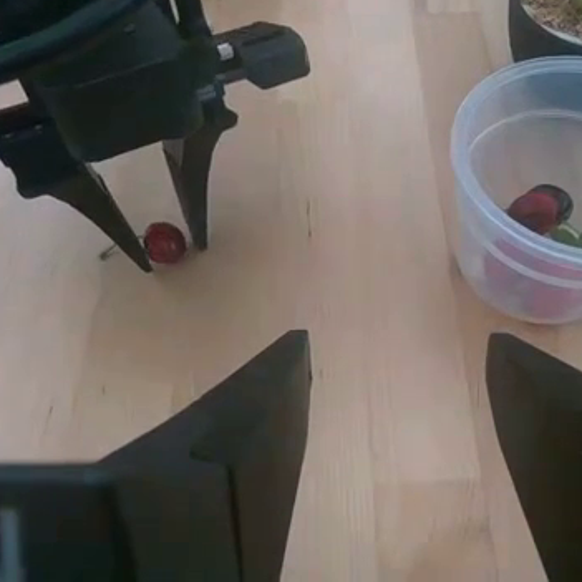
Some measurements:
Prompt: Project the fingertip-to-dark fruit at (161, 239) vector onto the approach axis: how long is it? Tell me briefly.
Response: 176 mm or so.

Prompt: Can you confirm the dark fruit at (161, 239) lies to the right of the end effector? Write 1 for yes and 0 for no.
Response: 0

